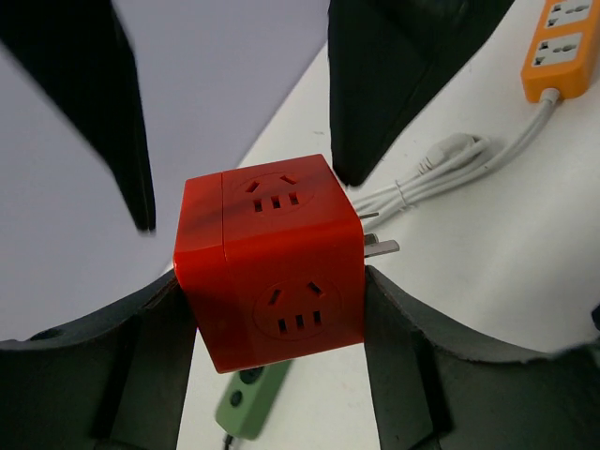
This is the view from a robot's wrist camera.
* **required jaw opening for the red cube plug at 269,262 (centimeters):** 5.7
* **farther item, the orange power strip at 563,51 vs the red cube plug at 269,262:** orange power strip
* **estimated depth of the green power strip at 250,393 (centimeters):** 36.9
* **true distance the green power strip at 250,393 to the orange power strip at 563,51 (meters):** 0.437
